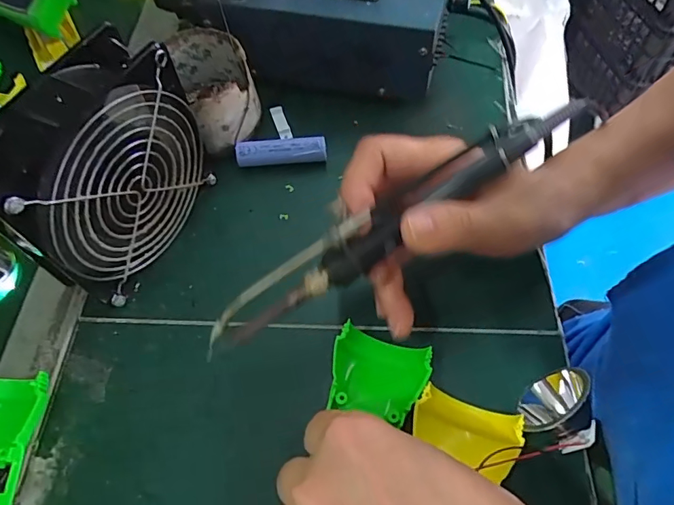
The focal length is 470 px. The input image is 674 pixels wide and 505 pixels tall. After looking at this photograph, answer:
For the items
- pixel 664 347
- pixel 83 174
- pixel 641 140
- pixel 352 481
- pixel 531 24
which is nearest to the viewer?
pixel 352 481

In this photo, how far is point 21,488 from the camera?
0.252 meters

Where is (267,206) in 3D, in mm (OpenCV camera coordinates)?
(-50, -33, 339)

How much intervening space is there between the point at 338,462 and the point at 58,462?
182 millimetres

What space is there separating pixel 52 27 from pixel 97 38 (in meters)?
0.214

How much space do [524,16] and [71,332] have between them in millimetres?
729

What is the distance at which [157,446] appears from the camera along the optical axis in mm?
259

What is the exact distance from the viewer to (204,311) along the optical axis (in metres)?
0.297

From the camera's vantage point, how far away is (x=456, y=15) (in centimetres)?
40.5

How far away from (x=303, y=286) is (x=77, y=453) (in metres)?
0.162

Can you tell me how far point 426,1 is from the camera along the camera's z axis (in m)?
0.339

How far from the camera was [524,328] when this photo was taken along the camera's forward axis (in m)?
0.285

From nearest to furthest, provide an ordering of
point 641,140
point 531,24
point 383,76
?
1. point 641,140
2. point 383,76
3. point 531,24

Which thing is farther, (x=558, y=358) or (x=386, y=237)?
(x=558, y=358)

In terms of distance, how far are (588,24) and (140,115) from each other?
1207 mm

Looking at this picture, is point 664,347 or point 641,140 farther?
point 641,140

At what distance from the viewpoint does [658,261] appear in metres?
0.215

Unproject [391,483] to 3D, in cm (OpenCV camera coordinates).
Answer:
(1.8, 7.7, 15.7)

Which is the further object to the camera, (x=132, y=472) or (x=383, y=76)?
(x=383, y=76)

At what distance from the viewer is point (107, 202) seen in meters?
0.252

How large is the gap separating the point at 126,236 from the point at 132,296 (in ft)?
0.155

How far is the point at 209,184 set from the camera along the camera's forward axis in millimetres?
340

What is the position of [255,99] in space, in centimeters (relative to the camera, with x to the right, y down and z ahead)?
(-6.1, -11.4, 35.1)
